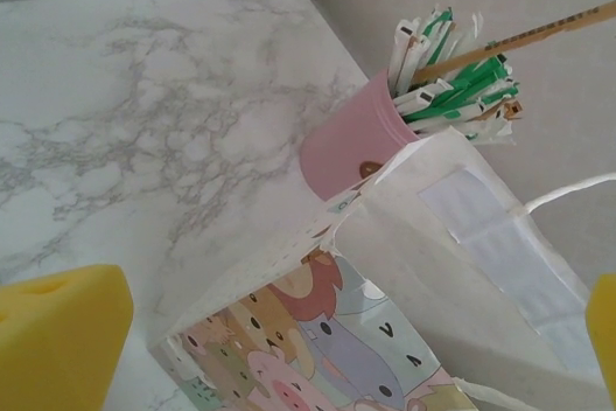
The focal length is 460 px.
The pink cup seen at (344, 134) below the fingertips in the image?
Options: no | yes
no
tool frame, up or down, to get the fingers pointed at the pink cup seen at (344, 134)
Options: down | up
down
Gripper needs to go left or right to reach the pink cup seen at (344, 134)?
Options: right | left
left
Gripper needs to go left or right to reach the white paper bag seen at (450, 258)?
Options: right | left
right
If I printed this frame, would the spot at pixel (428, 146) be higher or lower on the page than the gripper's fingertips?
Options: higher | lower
higher
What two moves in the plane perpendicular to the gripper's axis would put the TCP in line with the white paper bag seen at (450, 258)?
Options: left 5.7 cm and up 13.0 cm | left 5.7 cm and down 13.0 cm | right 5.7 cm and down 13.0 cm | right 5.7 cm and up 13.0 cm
right 5.7 cm and down 13.0 cm
